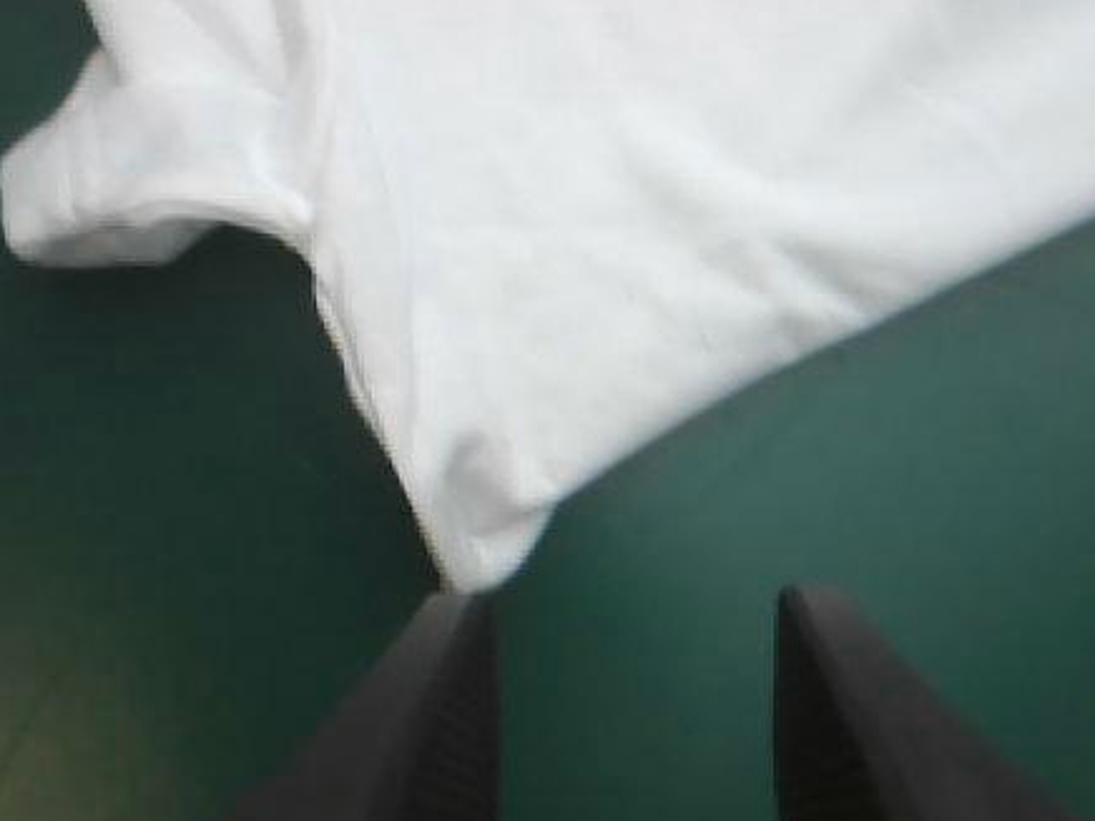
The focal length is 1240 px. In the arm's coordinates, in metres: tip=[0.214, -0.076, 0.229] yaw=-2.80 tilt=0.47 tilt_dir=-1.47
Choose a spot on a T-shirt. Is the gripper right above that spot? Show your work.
T-shirt: pixel (619, 106)
Where the gripper would land: (554, 561)
Gap right in the picture ≈ 0.015 m
Gap up in the picture ≈ 0.100 m
Picture right, in the arm's axes = (cos(yaw), sin(yaw)) = (cos(-2.80), sin(-2.80)) = (-0.942, -0.335)
Picture up, in the arm's axes = (-sin(yaw), cos(yaw)) = (0.335, -0.942)
Move = gap right · picture right + gap up · picture up = 0.015 · (-0.942, -0.335) + 0.100 · (0.335, -0.942) = (0.019, -0.099) m
New position = tip + move = (0.214, -0.076) + (0.019, -0.099) = (0.233, -0.175) m
Length of the move = √(0.019² + (-0.099)²) = 0.101 m
Lined up (within 0.02 m)? 0.101 ≥ 0.02, so no
